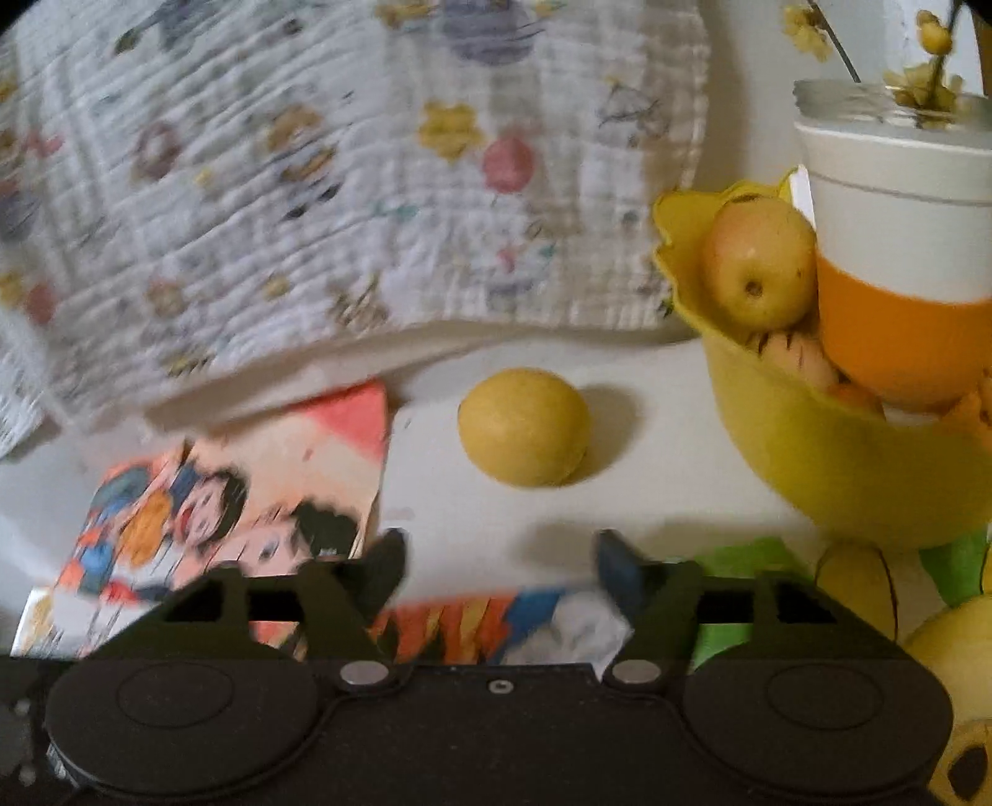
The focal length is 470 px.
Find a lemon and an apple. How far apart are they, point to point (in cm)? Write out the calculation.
Lemon: at (525, 423), depth ≈ 18.9 cm
Apple: at (759, 247), depth ≈ 14.8 cm
Offset across the image ≈ 11.1 cm
Depth offset = 18.9 - 14.8 = 4.1 cm
Straight-line distance = √(offset across the image² + depth offset²) = √(11.1² + 4.1²) = 11.8 cm
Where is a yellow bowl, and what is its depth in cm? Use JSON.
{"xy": [890, 485], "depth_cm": 9.8}
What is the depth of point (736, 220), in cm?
15.6
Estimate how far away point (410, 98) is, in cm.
16.0
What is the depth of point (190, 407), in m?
0.284
